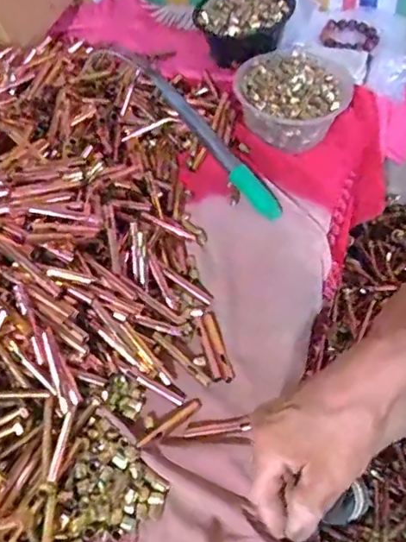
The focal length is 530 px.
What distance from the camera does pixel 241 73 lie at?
78.3 centimetres

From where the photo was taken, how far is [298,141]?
0.775 m

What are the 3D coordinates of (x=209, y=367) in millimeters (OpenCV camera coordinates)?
(6, 104, 576)

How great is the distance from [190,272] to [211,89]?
0.360 meters

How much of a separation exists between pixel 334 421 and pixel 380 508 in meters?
0.587

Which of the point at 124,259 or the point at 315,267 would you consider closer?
the point at 124,259

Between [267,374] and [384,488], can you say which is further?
[384,488]

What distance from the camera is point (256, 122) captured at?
77.1 cm

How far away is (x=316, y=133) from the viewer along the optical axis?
760 mm

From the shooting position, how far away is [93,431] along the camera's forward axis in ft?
1.719

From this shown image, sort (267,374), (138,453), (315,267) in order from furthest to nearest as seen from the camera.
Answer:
(315,267) > (267,374) > (138,453)

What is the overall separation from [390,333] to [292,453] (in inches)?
4.32

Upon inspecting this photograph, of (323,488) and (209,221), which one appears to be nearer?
(323,488)

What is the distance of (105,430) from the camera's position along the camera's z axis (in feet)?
1.699

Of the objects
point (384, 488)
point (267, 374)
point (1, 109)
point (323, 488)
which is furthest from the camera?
point (384, 488)

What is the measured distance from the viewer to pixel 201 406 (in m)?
0.547

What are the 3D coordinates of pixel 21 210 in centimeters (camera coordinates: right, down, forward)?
(-20.1, -6.7, 57.4)

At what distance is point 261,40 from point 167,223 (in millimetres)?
389

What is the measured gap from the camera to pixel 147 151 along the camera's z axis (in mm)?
815

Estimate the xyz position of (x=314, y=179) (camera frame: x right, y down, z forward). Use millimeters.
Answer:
(163, -136, 810)

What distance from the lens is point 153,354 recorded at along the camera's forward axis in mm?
576

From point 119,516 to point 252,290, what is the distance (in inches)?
12.09

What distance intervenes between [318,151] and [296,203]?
0.106 metres
